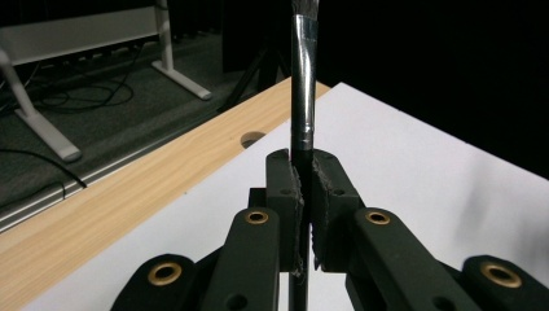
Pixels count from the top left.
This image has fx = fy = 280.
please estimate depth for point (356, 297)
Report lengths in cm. Roughly 7.2 cm from the viewpoint.
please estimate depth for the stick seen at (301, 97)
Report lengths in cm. Roughly 9.4 cm from the viewpoint.
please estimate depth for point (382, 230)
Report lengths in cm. Roughly 6.7 cm from the viewpoint.
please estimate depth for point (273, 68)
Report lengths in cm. Roughly 169.6 cm from the viewpoint.
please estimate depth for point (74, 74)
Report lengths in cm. Roughly 165.4 cm from the viewpoint.
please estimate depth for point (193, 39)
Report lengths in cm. Roughly 227.9 cm from the viewpoint.
